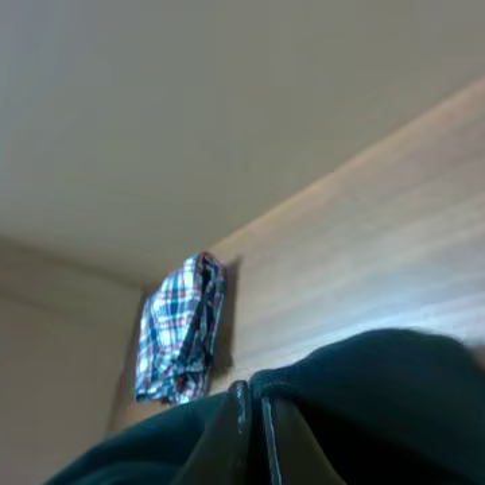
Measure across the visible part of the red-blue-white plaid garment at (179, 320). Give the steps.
True size ~ 22.7 cm
Endpoints: (166, 400), (191, 256)
Size in the image = sqrt((191 - 166)**2 + (400 - 256)**2) = 146 px
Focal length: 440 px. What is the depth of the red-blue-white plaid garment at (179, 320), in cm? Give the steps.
Depth = focal length * true size / size in the image = 440 * 22.7 / 146 = 68.4 cm
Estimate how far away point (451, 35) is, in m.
0.41
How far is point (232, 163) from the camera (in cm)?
61.5
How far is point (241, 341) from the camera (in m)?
0.63
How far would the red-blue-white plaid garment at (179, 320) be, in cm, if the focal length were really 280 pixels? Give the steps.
Depth = focal length * true size / size in the image = 280 * 22.7 / 146 = 43.5 cm
